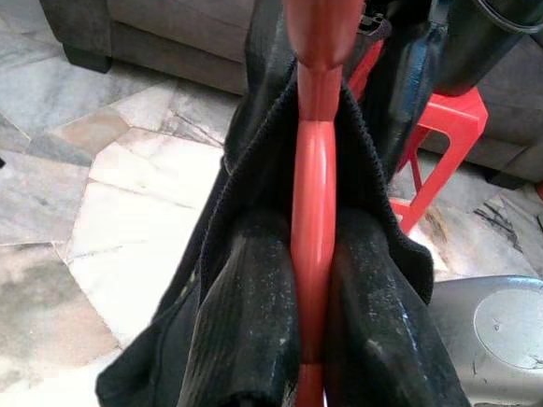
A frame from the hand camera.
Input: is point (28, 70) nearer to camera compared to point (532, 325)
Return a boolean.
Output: False
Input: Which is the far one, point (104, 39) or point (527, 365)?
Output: Point (104, 39).
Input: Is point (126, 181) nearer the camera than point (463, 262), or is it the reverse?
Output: Point (126, 181).
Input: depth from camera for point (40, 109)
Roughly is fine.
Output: About 1.07 m.
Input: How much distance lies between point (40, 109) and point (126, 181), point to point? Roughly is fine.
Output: About 0.35 m.
